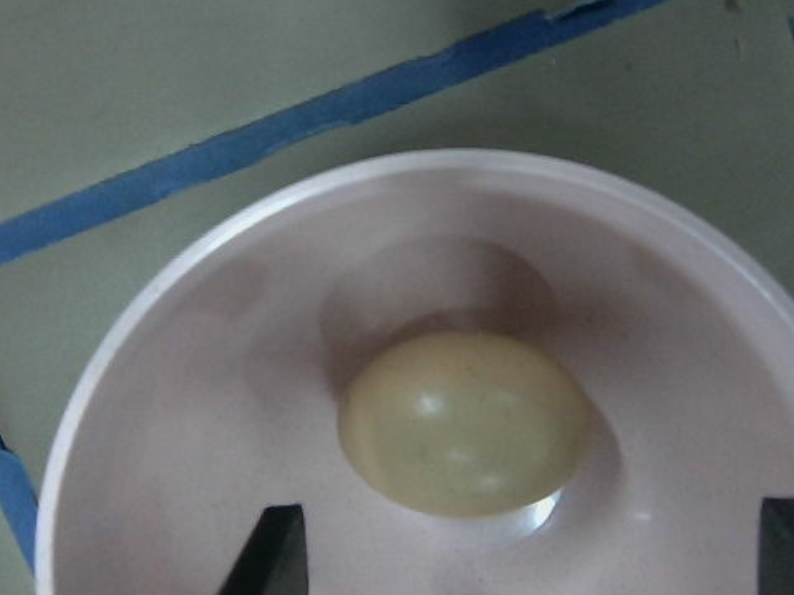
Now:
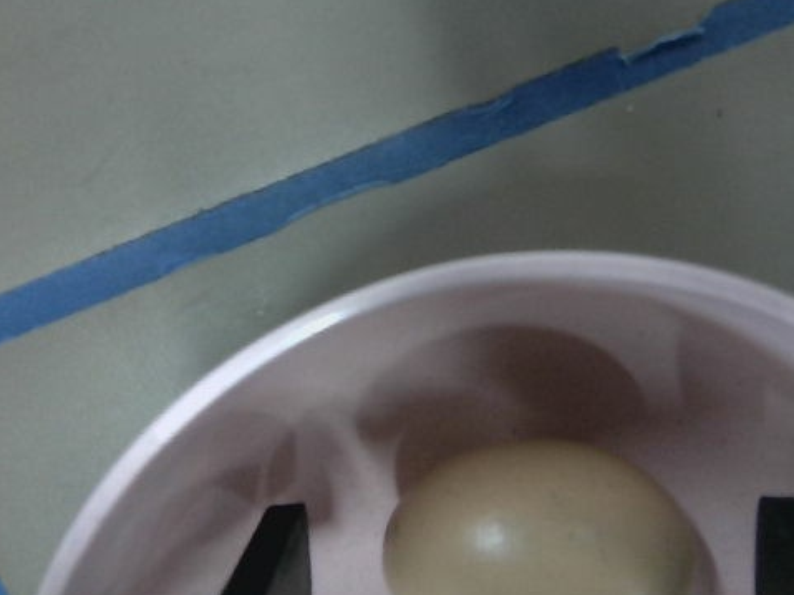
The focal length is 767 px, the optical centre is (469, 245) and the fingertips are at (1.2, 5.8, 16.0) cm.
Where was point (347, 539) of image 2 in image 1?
[310, 417]
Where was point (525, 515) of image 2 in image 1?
[448, 384]
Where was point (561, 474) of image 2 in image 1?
[479, 354]
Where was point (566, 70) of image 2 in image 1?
[500, 28]
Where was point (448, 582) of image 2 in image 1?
[385, 436]
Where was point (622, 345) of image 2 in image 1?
[538, 252]
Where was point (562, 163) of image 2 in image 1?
[496, 107]
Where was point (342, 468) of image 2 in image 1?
[306, 357]
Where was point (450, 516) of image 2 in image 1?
[388, 384]
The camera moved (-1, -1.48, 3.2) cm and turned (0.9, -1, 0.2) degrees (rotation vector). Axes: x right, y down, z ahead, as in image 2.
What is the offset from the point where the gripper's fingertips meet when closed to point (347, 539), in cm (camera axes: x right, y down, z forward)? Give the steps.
Match in image 1: (310, 417)
Lens distortion: small
Corrected for the turn = (310, 417) rotated by (-0.9, 1, -0.2) degrees = (324, 430)
Parallax in y = 430 - 539 = -109 px
Pixels from centre = 430 - 245 = 185 px
Depth = (focal length * move down - pixels from centre * move ahead) / parallax = (767 * (-1.48) - 185 * 3.2) / (-109) = (-1135.16 - 592) / (-109) = -1727.16 / (-109) = 15.8 cm
Right of the camera = (x - centre x) * depth / focal length = (347 - 469) * 15.8 / 767 = -2.5 cm
Down from the camera = (y - centre y) * depth / focal length = (539 - 245) * 15.8 / 767 = 6.1 cm
From the fingertips = (right, down, depth) - fingertips = (-2.5, 6.1, 15.8) - (1.2, 5.8, 16.0) = (-3.7, 0.3, -0.2) cm
Is that point where the fingertips would close? maybe
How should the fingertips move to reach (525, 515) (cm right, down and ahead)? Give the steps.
Match in image 1: (448, 384)
Lens distortion: small
Corrected for the turn = (448, 384) rotated by (-0.9, 1, -0.2) degrees = (462, 396)
Parallax in y = 396 - 515 = -119 px
Pixels from centre = 396 - 245 = 151 px
Depth = (focal length * move down - pixels from centre * move ahead) / parallax = (767 * (-1.48) - 151 * 3.2) / (-119) = (-1135.16 - 483.2) / (-119) = -1618.36 / (-119) = 13.6 cm
Right of the camera = (x - centre x) * depth / focal length = (525 - 469) * 13.6 / 767 = 1.0 cm
Down from the camera = (y - centre y) * depth / focal length = (515 - 245) * 13.6 / 767 = 4.8 cm
From the fingertips = (right, down, depth) - fingertips = (1.0, 4.8, 13.6) - (1.2, 5.8, 16.0) = (-0.2, -1.0, -2.4) cm
Is that point where the fingertips would close? maybe
